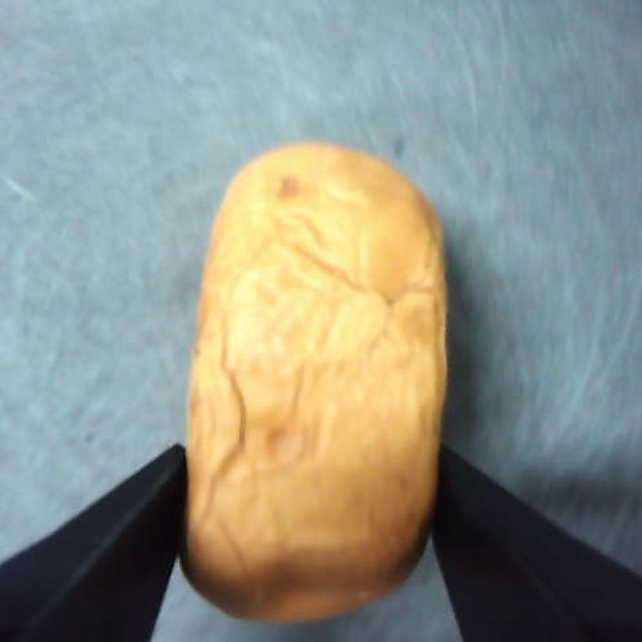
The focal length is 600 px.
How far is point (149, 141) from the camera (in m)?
0.163
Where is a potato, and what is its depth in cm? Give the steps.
Pixel: (321, 368)
Opposite edges: (191, 373), (445, 394)
Span in pixels = sqrt((445 - 191)^2 + (394 - 373)^2) = 255 px
Physical span: about 4.3 cm
Depth = focal length * physical span / span in pixels = 600 * 4.3 / 255 = 10.1 cm
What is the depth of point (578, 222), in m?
0.155
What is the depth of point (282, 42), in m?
0.168
